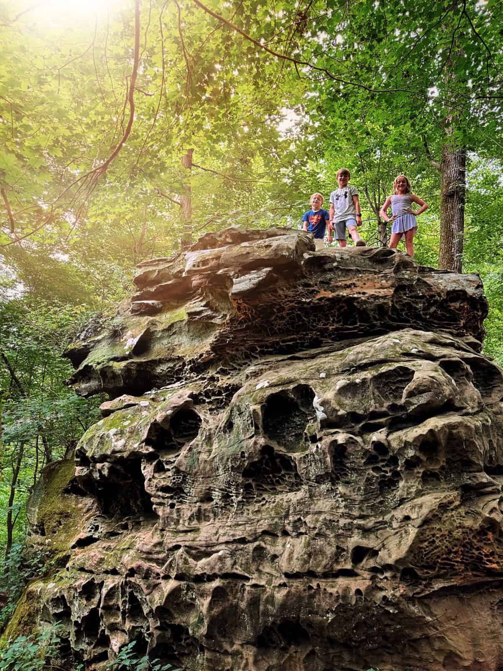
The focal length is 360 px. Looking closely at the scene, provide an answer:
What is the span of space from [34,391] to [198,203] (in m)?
9.34

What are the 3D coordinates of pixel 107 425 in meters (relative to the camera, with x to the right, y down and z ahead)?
(-2.68, 1.69, 6.72)

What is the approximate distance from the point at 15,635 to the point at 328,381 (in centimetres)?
789

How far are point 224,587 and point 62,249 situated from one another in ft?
44.9

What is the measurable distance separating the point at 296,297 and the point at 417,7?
15.7ft

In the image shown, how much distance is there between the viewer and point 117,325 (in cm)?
866

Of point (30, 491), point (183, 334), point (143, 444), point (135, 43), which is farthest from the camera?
point (30, 491)

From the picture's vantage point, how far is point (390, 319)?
19.8ft

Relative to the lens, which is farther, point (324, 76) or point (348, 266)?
point (324, 76)

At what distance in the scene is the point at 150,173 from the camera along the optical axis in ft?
24.5

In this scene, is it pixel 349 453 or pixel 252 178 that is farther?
pixel 252 178

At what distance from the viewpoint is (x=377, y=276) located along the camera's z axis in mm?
6258

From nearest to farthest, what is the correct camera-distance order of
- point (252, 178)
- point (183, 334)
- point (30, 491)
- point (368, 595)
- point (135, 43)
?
1. point (135, 43)
2. point (368, 595)
3. point (183, 334)
4. point (30, 491)
5. point (252, 178)

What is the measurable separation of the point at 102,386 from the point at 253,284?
4.35m

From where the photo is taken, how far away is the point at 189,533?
5.26m

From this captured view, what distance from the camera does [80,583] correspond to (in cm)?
589

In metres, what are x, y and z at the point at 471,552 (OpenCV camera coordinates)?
(2.34, 2.32, 3.84)

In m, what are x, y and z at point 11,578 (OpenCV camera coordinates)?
(-5.43, 5.49, 8.13)

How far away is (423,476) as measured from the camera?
4.19 m

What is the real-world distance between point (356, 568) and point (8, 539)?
42.2ft

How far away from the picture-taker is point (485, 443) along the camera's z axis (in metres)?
4.34

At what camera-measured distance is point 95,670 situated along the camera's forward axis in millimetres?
5445
